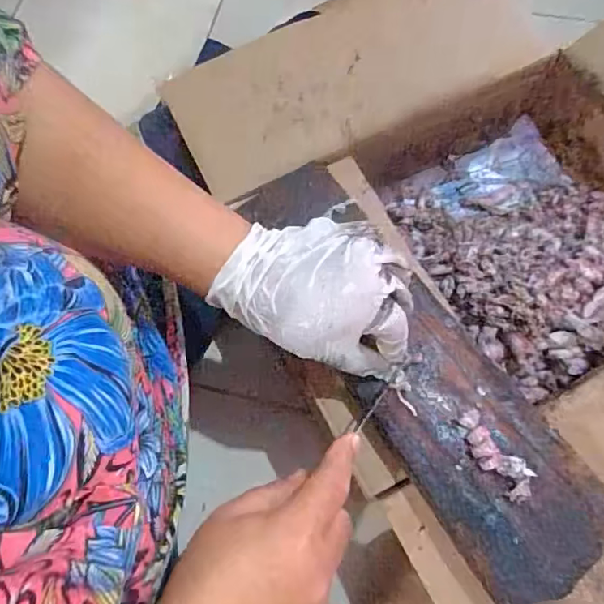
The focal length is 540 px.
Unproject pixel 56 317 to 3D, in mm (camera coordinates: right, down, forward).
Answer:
(-109, 7, 235)

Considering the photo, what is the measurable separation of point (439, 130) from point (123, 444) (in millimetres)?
437

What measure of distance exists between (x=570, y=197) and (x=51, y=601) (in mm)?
559

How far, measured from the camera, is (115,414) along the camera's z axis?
24.2cm

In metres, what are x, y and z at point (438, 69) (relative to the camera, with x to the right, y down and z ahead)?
(0.124, -0.213, 0.487)

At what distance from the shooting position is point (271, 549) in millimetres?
272

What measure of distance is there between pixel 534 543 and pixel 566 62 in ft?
1.375

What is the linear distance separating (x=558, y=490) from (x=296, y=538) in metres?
0.192

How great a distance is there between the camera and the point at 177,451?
382 mm

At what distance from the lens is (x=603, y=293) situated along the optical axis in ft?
1.547

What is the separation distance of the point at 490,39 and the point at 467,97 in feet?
0.173

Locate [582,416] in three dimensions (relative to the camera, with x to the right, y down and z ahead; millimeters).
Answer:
(206, 83, 407)

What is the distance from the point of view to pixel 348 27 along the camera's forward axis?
49.5 centimetres

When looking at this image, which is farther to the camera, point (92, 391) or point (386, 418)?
point (386, 418)

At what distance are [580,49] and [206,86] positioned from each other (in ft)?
1.141

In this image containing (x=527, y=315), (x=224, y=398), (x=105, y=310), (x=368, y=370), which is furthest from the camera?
(x=224, y=398)

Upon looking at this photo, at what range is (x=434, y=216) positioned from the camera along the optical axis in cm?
61.6

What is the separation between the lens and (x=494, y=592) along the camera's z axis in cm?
35.1

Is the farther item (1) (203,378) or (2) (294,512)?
(1) (203,378)

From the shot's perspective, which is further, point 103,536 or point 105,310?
point 105,310

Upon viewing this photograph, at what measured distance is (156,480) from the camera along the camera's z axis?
312 millimetres

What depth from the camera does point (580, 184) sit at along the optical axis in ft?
1.843

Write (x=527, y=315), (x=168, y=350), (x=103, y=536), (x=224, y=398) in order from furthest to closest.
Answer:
(x=224, y=398) → (x=527, y=315) → (x=168, y=350) → (x=103, y=536)
